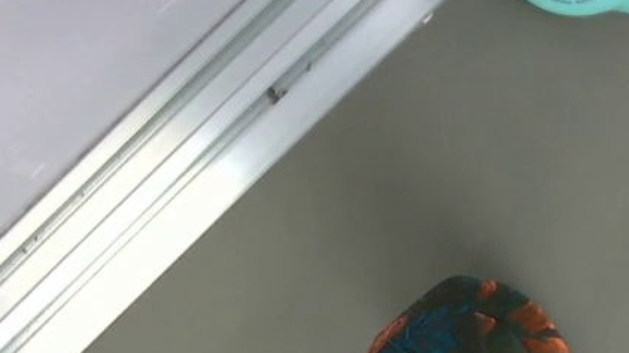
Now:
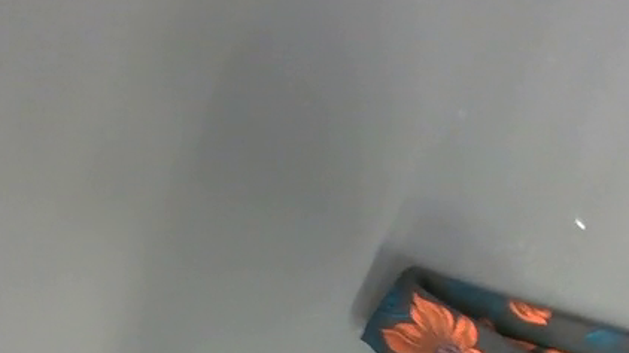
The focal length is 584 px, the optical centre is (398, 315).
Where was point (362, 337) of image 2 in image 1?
out of view
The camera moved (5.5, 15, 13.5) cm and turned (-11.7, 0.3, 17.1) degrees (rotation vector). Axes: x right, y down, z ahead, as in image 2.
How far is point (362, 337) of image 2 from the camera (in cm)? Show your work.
Same point in image 1: out of view, so can't triangulate
Depth ≈ 22.9 cm
